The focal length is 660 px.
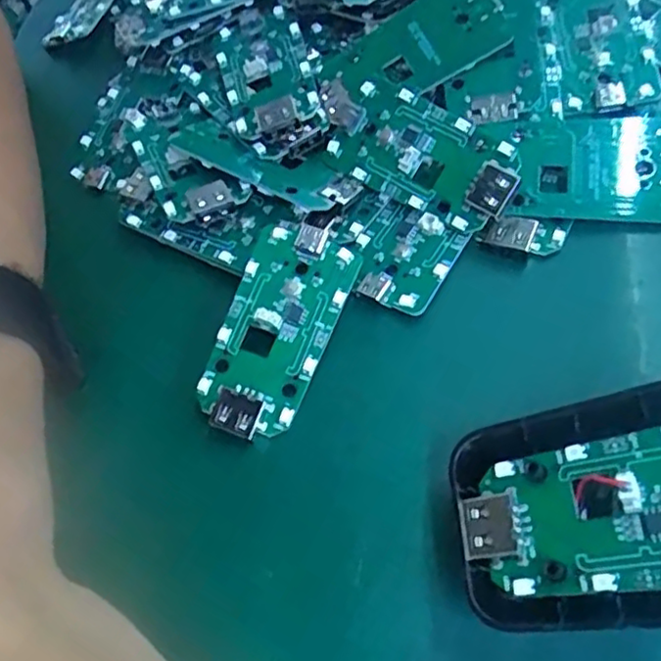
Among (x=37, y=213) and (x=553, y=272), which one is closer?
(x=553, y=272)

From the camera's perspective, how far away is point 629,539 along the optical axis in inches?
5.17

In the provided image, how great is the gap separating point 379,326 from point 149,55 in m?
0.14

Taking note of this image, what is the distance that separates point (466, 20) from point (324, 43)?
2.08 inches

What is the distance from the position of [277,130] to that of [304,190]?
23mm

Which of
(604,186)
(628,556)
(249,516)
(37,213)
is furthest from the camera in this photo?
(37,213)

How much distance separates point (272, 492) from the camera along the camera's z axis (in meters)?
0.18

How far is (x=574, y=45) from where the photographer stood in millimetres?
219

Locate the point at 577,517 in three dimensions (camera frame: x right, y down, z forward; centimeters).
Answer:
(5.2, 3.9, 13.8)

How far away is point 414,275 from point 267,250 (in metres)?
0.04

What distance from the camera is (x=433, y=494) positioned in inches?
6.70

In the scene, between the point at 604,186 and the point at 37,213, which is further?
the point at 37,213

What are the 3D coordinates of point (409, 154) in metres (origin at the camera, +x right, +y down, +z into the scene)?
(0.024, -0.054, 0.201)

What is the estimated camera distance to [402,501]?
0.17 m

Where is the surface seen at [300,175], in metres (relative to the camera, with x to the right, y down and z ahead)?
(-0.010, -0.051, 0.216)

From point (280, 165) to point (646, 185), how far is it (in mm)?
112

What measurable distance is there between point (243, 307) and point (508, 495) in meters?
0.09

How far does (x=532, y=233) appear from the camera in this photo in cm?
19.3

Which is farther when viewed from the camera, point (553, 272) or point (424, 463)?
point (553, 272)

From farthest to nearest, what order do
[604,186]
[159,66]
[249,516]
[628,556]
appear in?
[159,66] → [604,186] → [249,516] → [628,556]

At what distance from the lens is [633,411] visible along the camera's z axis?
0.14m

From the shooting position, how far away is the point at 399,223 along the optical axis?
0.21m

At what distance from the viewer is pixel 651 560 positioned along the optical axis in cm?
12.8
